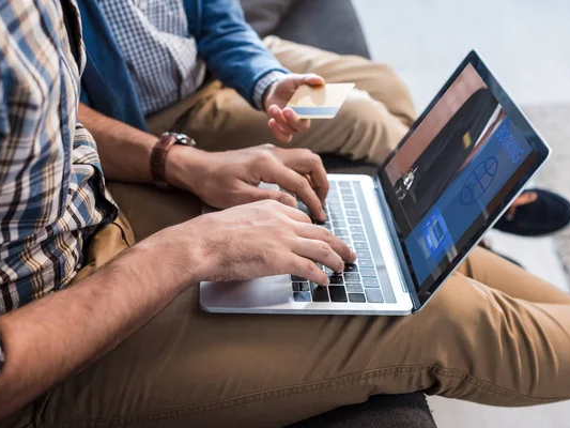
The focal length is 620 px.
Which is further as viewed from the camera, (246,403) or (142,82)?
(142,82)

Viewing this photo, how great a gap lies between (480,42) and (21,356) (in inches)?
92.1

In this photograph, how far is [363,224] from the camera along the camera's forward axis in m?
0.96

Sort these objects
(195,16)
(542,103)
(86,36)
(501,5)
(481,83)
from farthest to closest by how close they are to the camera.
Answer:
(501,5) > (542,103) > (195,16) > (86,36) > (481,83)

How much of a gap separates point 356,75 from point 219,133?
0.36 metres

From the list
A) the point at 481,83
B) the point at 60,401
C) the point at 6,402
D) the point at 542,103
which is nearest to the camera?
the point at 6,402

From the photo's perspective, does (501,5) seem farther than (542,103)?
Yes

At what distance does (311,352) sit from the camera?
2.51ft

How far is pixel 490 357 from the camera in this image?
0.80 m

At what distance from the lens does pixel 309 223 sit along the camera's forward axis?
0.82m

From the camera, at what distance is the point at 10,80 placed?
545mm

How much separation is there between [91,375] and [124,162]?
403mm

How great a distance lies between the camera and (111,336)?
0.67 meters

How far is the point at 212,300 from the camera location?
0.78 metres

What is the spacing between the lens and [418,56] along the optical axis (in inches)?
95.8

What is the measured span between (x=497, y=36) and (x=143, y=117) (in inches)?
73.4

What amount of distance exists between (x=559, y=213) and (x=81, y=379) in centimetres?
132

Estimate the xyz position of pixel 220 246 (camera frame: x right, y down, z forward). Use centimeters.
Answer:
(-8, 4, 75)

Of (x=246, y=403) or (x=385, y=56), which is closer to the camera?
(x=246, y=403)

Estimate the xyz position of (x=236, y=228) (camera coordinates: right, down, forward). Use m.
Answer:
(-0.06, 0.02, 0.77)

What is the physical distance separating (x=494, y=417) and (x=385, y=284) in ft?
2.04

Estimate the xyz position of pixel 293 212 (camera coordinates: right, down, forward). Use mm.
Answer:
(11, -2, 823)

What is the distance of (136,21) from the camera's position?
3.54 ft
